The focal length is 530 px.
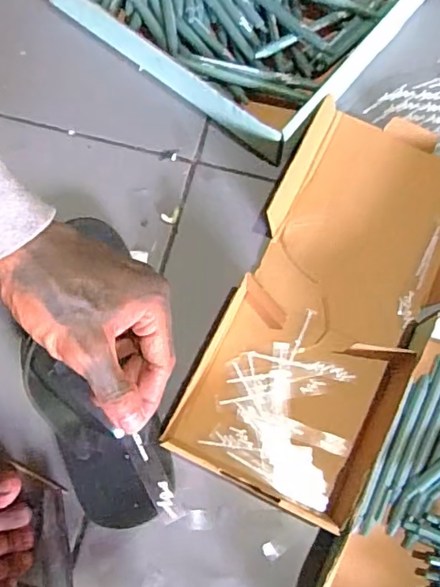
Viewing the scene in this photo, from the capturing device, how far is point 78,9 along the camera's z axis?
21.24 inches

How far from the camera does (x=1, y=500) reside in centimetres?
42.5

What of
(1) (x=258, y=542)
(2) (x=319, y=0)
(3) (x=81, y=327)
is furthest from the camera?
(2) (x=319, y=0)

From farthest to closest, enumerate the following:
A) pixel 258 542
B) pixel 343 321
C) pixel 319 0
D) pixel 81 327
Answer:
pixel 319 0
pixel 343 321
pixel 258 542
pixel 81 327

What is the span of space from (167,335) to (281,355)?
17.8cm

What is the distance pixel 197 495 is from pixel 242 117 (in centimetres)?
33.9

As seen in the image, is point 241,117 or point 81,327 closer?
point 81,327

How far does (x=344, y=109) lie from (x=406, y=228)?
13.7cm

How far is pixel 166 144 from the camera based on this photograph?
0.525 metres

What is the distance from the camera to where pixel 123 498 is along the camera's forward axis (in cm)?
42.9

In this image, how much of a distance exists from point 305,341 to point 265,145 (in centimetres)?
18.6

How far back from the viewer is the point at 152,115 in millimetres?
533

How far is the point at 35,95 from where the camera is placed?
1.797 feet

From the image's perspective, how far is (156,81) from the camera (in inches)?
21.52

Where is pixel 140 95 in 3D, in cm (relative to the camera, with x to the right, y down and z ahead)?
(-7.9, -19.6, 53.9)

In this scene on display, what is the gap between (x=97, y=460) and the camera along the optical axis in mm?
433

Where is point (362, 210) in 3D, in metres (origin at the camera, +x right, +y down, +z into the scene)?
(0.135, -0.078, 0.503)

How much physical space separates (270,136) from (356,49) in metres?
0.125

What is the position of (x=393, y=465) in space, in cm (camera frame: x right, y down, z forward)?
(14.6, 14.5, 43.0)

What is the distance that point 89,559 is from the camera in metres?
0.424

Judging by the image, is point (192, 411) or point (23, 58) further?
point (23, 58)

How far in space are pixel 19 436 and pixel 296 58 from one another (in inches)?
17.16

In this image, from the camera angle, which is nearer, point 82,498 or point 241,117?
point 82,498
